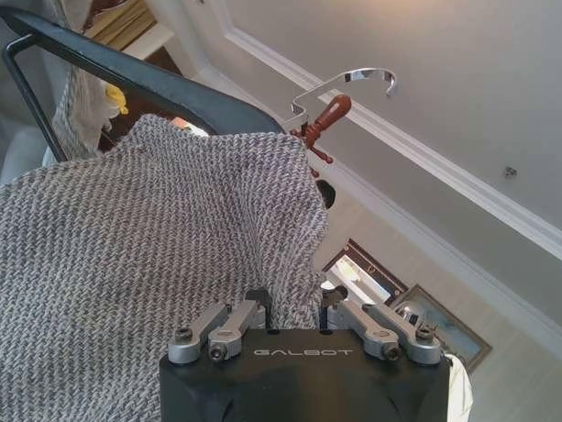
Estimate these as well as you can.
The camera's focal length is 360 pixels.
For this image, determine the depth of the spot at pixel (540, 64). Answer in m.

Roughly 1.747 meters

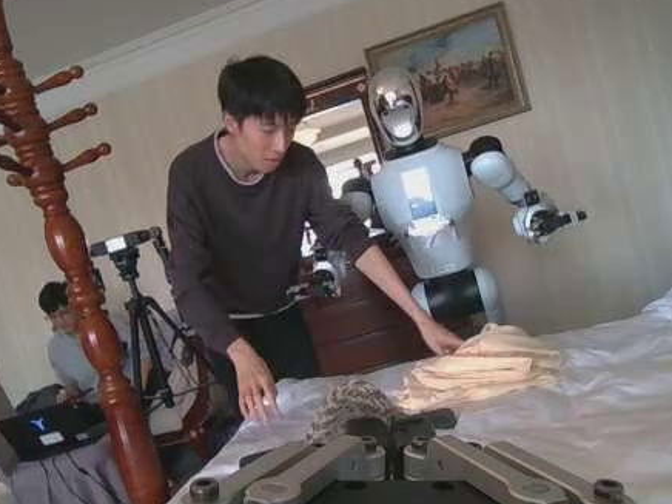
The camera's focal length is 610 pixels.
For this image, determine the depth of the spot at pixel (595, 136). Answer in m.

Roughly 3.339 meters

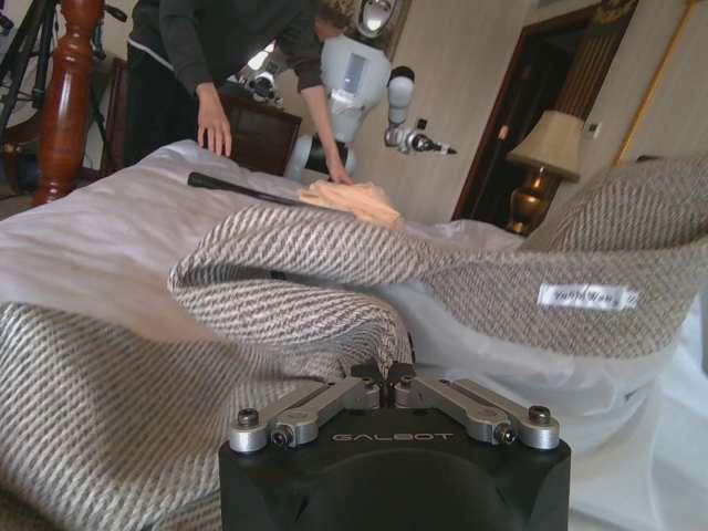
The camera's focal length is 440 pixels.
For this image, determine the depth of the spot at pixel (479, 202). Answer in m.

Roughly 3.895 meters

